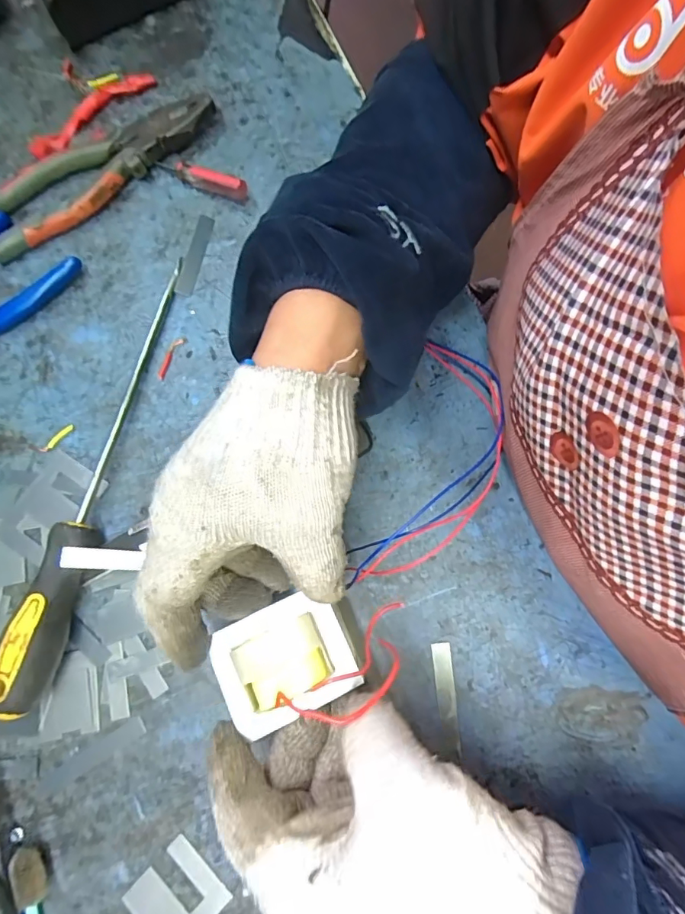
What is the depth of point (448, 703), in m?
0.280
